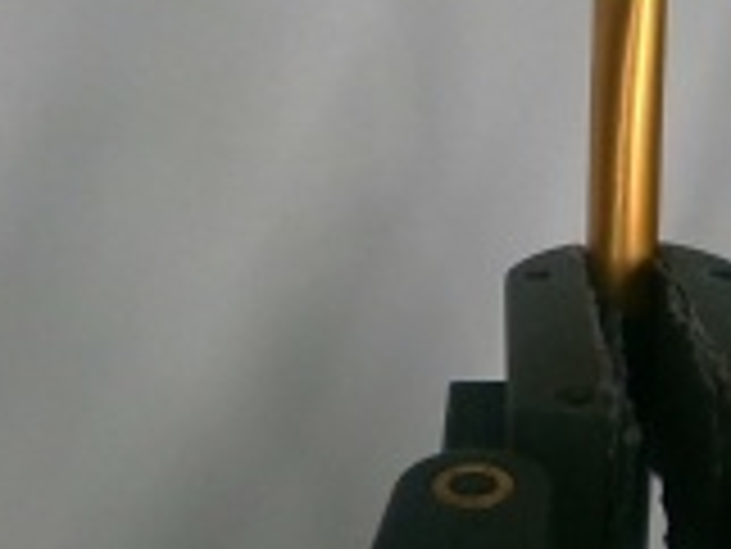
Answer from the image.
**Where along the depth axis is the point at (624,65), counting from the camera?**
~87 millimeters

**Now find how far the point at (624,65) is from the surface at (197,74).**
~100 millimeters

**What depth does the camera see the surface at (565,474) at?**
~75 millimeters

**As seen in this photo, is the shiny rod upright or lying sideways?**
The rod is upright.

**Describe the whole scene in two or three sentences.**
A dark gripper at the lower right holds a shiny, gold-coloured rod that runs up out of the top of the picture. Behind it is a plain, pale grey background with soft, blurry shading. No other separate objects can be made out.

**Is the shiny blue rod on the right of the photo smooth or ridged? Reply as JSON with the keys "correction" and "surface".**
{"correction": "The rod is gold, not blue.", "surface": "smooth"}

